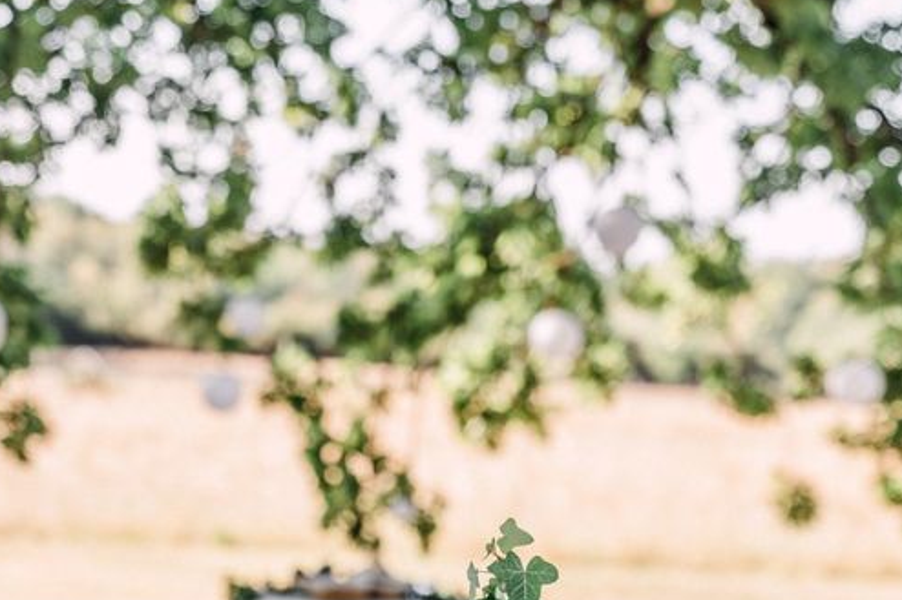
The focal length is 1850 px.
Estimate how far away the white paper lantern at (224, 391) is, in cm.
752.0
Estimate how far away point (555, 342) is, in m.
6.543
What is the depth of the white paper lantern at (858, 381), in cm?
717.2
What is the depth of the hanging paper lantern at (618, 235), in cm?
632.4
